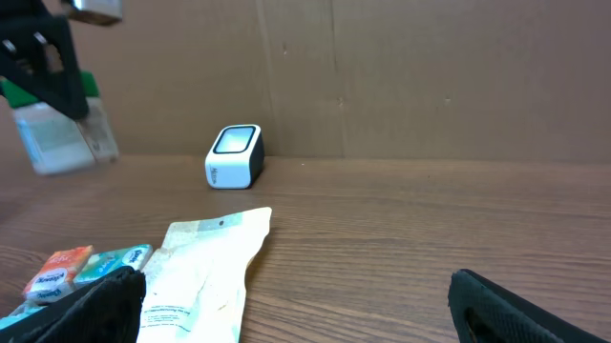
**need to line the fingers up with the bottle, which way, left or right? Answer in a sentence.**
I'd say left.

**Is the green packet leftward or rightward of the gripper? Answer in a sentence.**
That's left.

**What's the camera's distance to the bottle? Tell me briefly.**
Roughly 25.8 centimetres from the viewpoint.

